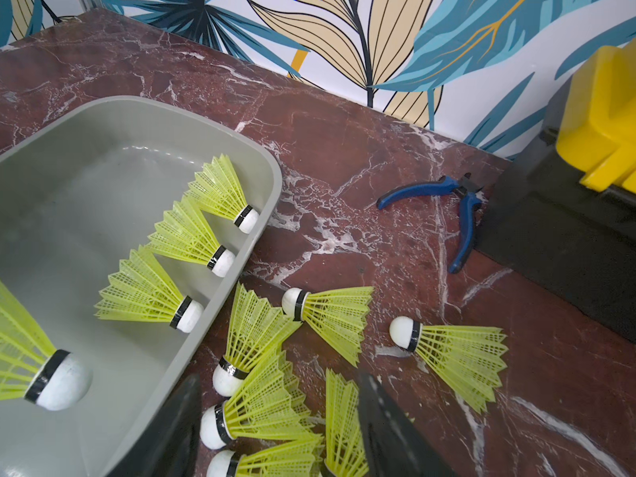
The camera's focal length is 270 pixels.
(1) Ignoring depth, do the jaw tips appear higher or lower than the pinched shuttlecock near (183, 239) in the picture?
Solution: Lower.
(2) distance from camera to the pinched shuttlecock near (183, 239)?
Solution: 24.7 centimeters.
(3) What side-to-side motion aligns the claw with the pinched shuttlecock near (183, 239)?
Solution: Left: 9.0 centimeters.
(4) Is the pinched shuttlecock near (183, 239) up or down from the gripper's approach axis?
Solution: Down.
